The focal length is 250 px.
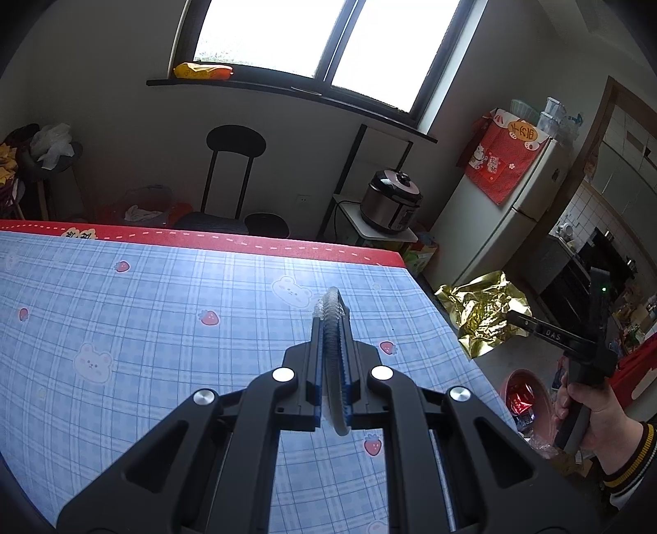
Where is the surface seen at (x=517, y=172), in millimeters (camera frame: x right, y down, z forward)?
(1077, -522, 1086)

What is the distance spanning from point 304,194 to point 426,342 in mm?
1137

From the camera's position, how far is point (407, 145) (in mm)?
1324

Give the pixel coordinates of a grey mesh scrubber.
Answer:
(335, 328)

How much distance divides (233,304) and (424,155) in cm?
149.8

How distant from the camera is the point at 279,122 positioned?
3.303 ft

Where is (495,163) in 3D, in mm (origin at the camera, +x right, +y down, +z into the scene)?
(1009, -607, 1208)

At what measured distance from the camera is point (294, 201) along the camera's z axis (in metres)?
1.372

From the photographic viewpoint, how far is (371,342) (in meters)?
0.373

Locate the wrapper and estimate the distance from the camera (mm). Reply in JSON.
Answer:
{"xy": [483, 314], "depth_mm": 321}

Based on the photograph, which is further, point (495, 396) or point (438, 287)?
point (438, 287)

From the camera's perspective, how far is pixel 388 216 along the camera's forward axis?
1169mm

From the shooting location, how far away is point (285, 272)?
42.3cm

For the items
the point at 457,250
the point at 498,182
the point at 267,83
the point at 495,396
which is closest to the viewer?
the point at 495,396

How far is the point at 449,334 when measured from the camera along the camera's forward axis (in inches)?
16.13

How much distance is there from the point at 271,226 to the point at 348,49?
1032 mm

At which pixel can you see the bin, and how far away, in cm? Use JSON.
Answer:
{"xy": [518, 379], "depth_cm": 46.4}

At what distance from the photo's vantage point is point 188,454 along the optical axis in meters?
0.038

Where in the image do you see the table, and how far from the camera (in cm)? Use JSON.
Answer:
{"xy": [164, 311], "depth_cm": 29.1}

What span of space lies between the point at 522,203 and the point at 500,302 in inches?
47.80
